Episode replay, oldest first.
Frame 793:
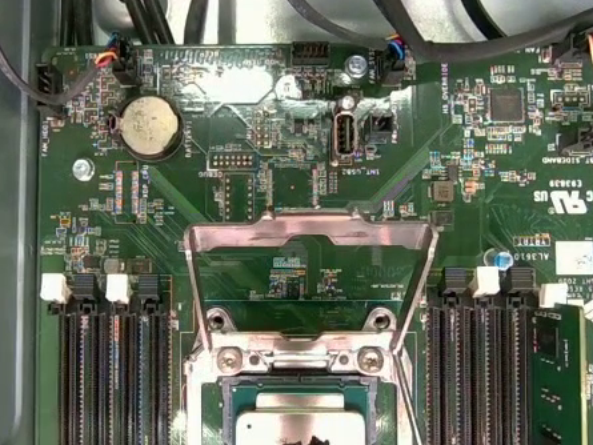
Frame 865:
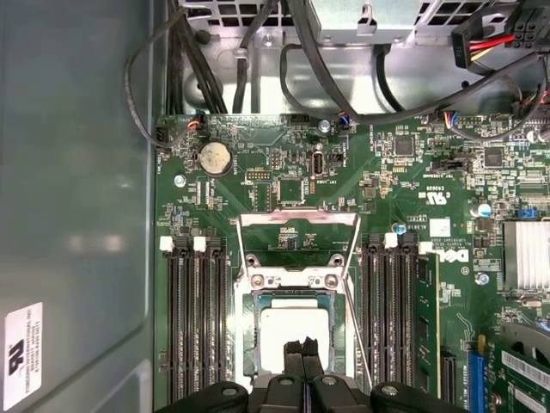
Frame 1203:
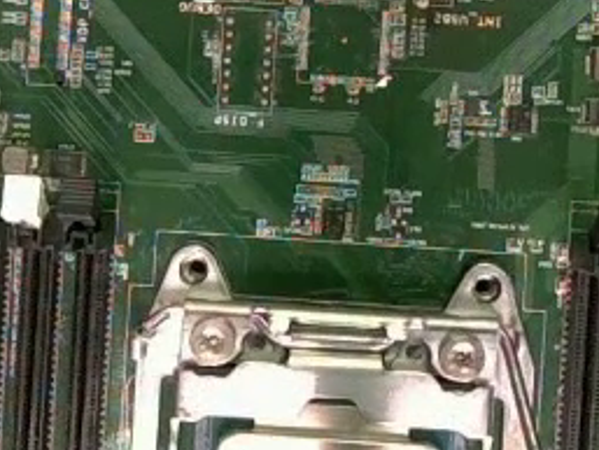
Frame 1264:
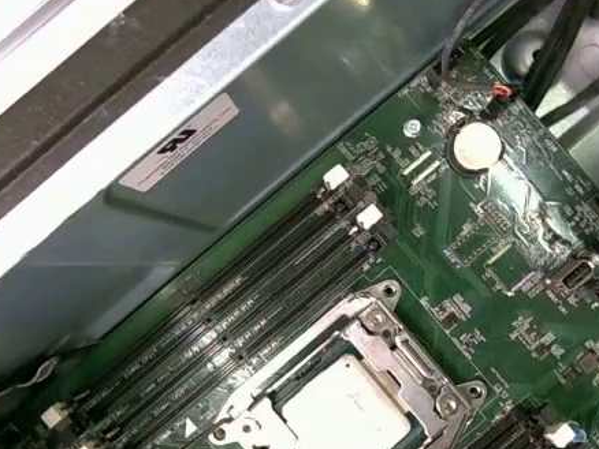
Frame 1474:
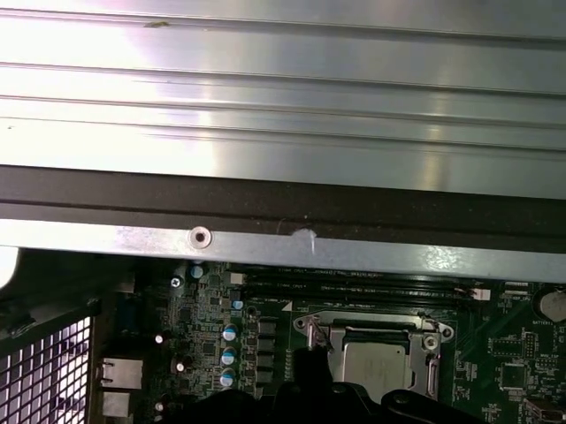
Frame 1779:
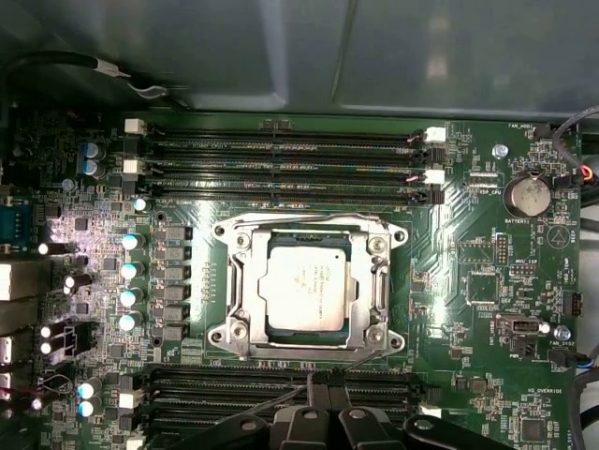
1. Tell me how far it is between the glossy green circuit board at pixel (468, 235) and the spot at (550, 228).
Approximately 44 millimetres.
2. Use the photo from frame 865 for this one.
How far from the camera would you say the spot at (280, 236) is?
220 millimetres.
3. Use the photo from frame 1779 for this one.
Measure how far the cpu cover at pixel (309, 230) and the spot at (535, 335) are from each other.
Approximately 129 millimetres.
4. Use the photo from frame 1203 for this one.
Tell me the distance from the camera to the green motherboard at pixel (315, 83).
The green motherboard at pixel (315, 83) sits about 177 millimetres away.
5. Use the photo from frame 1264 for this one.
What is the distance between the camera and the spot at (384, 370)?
Maybe 217 millimetres.
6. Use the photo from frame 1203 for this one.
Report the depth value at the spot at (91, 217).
The depth is 160 millimetres.
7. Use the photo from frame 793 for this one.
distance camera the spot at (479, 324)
Maybe 178 millimetres.
